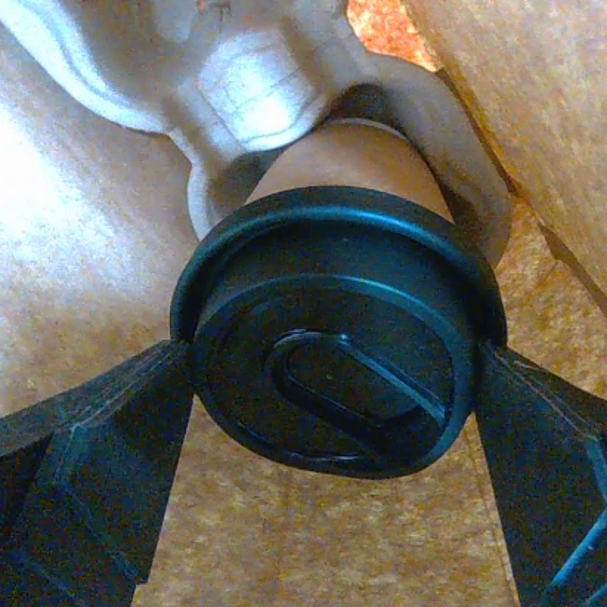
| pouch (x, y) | Not visible. |
